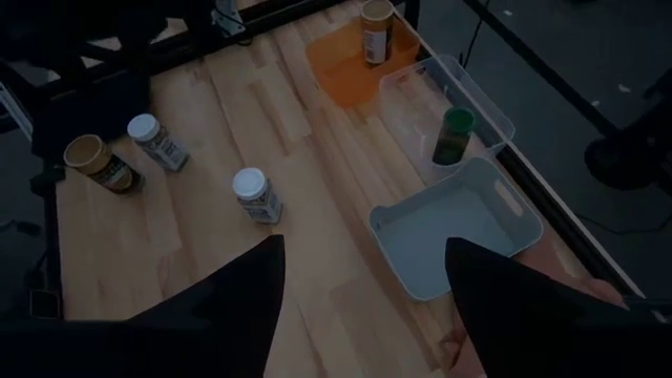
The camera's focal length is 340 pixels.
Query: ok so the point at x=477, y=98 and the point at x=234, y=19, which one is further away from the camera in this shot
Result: the point at x=234, y=19
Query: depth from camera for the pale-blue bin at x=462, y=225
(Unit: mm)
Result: about 517 mm
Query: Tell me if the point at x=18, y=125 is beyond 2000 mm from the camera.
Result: no
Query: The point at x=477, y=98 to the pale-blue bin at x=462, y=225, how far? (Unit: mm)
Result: about 213 mm
